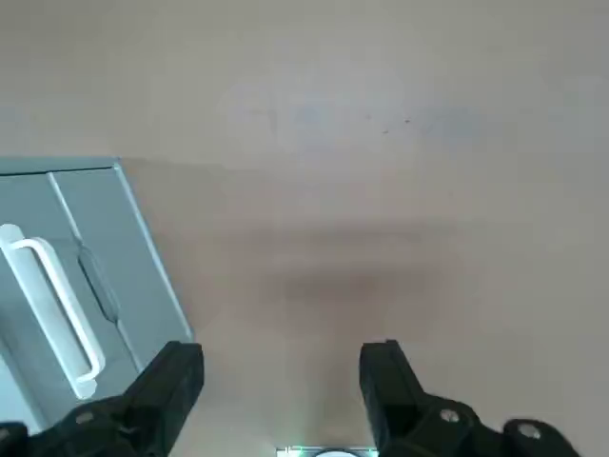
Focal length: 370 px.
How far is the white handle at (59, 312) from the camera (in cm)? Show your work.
Physical size ≈ 20.0 cm
Endpoints: (15, 226), (96, 384)
Size in pixels = √((96 - 15)² + (384 - 226)²) = 178 px
Depth = focal length · physical size / size in pixels = 370 · 20.0 / 178 = 41.6 cm
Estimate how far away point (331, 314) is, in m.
0.65
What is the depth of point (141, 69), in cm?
58.1
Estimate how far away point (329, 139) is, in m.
0.59
